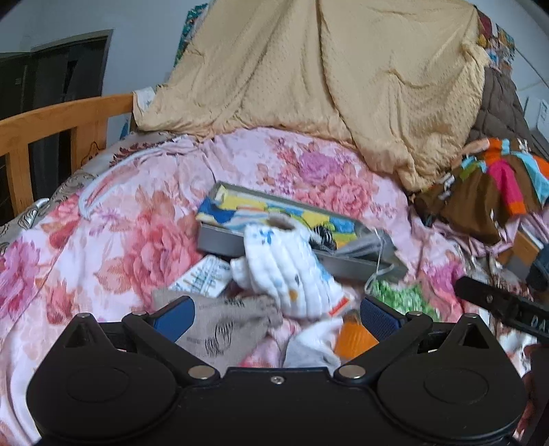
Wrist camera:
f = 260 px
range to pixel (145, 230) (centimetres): 28.7
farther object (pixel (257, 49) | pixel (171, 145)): pixel (257, 49)
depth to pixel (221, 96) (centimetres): 78.5
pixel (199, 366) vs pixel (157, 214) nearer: pixel (199, 366)
